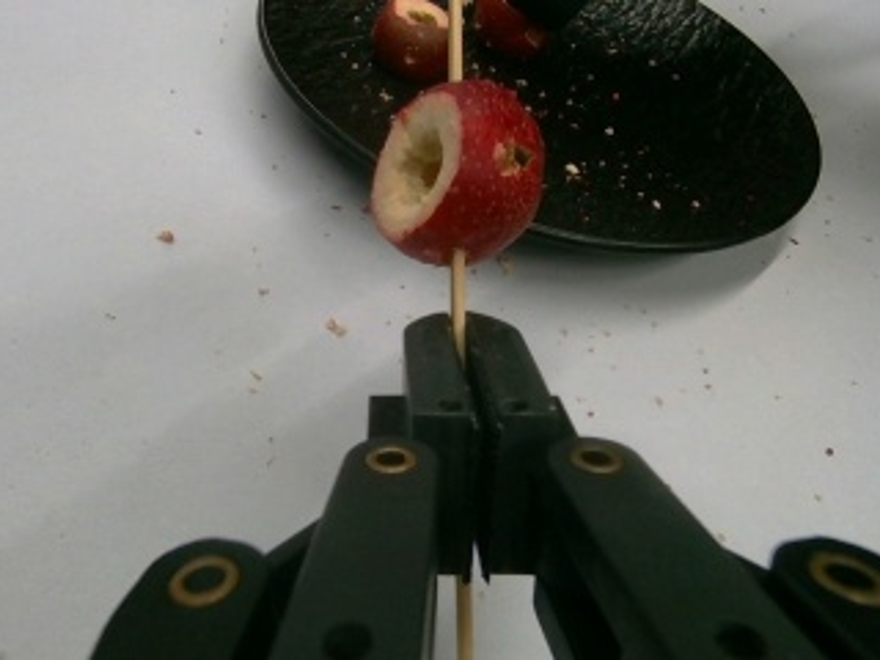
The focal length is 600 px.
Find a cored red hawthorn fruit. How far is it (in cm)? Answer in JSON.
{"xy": [460, 171], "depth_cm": 8.5}
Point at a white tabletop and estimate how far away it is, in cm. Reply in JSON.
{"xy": [17, 276], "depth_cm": 14.9}
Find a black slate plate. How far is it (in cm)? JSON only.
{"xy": [688, 152], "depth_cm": 21.5}
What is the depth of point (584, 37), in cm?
26.0
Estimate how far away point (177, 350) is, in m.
0.145
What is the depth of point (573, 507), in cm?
6.3
